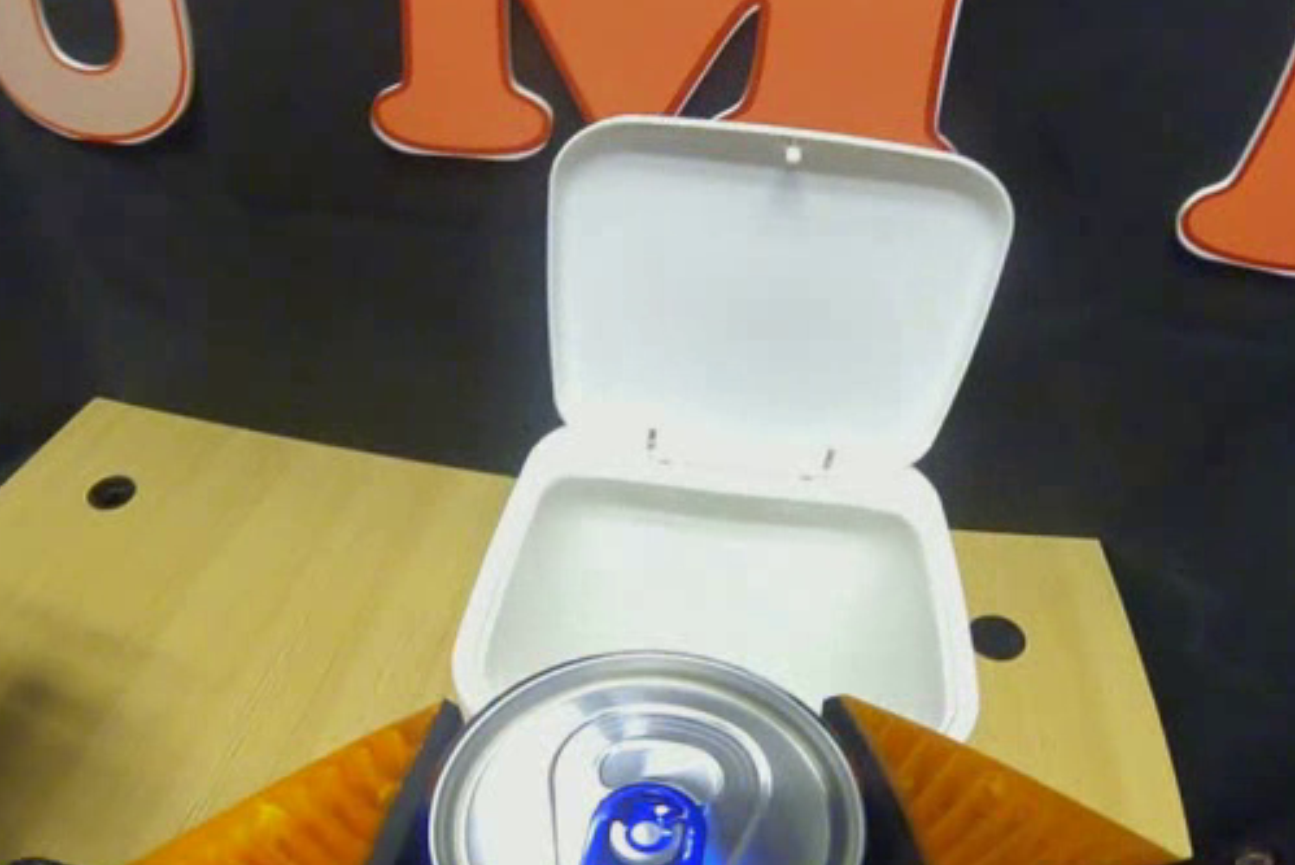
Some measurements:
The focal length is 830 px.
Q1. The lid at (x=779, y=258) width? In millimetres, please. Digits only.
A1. 186

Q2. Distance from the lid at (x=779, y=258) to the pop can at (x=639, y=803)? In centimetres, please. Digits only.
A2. 26.8

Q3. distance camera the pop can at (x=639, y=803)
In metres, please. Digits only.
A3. 0.097

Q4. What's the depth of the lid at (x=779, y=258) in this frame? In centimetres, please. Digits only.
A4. 33.2

